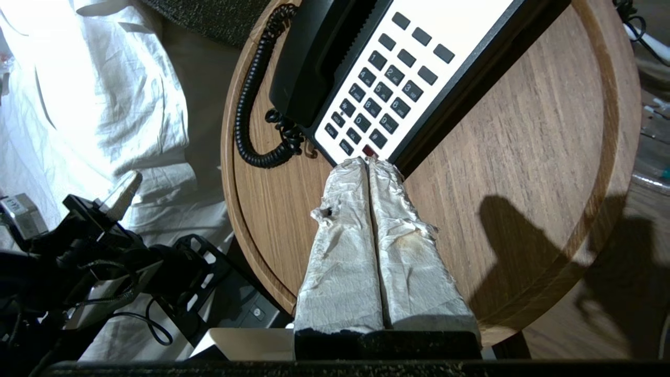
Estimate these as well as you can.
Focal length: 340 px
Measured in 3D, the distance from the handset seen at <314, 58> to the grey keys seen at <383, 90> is 6 cm.
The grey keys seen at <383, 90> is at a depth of 26 cm.
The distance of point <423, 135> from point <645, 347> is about 79 cm.
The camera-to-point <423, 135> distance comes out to 26 cm.
